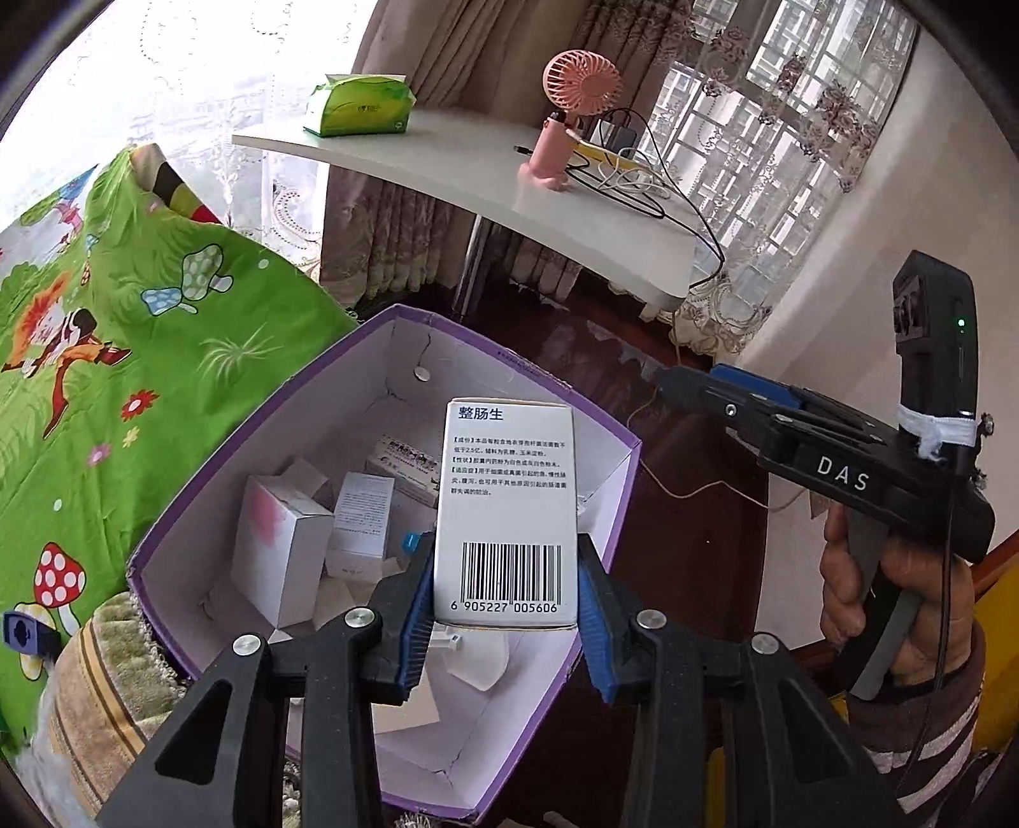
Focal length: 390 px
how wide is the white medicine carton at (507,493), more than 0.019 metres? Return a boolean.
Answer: True
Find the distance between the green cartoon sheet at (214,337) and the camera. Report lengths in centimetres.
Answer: 23.5 centimetres
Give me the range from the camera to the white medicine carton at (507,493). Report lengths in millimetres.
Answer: 110 millimetres
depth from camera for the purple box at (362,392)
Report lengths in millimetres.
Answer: 354 millimetres
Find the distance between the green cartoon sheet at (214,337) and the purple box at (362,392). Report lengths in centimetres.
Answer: 15.2 centimetres
